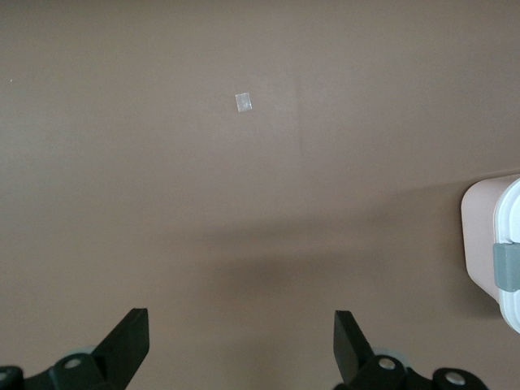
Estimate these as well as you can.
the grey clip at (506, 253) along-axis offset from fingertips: 0.233 m.
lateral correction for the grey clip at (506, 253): Right.
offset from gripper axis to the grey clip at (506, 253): Right: 0.322 m; down: 0.029 m.
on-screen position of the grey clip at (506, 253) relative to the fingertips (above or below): Above.
